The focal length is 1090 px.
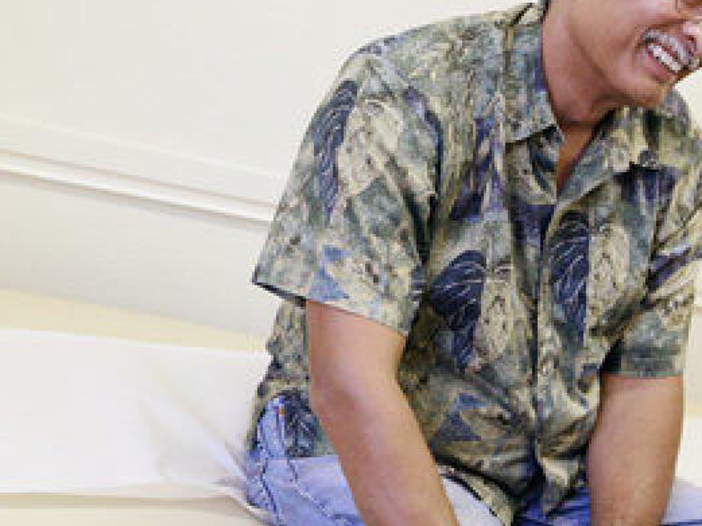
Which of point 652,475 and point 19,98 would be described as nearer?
point 652,475

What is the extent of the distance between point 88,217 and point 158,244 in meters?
0.14

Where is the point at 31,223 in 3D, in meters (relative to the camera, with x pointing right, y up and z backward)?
(-0.58, 0.07, -1.94)

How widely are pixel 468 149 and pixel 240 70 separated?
30.9 inches

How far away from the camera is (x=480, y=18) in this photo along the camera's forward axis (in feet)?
4.62

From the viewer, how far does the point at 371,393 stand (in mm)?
1181

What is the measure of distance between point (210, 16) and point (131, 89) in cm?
19

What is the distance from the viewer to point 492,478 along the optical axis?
4.58 ft

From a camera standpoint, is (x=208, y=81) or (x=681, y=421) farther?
(x=208, y=81)

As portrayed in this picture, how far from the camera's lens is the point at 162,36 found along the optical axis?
1920 mm

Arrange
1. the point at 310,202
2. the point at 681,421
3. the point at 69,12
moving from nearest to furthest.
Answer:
the point at 310,202 → the point at 681,421 → the point at 69,12

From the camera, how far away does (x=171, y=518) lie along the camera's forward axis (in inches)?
53.4

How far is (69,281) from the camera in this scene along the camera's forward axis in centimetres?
200

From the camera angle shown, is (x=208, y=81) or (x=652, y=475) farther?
(x=208, y=81)

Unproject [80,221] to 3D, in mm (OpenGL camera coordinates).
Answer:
(-496, 76, -1970)

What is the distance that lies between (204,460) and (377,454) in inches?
16.5

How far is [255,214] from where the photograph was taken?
6.72 ft

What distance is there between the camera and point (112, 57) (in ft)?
6.25

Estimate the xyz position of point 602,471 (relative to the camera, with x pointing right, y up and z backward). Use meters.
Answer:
(0.32, -0.27, -1.43)

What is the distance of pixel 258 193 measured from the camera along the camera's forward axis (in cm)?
203

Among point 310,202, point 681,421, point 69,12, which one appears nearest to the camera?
point 310,202

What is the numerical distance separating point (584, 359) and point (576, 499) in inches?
7.7

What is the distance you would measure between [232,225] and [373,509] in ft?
3.20
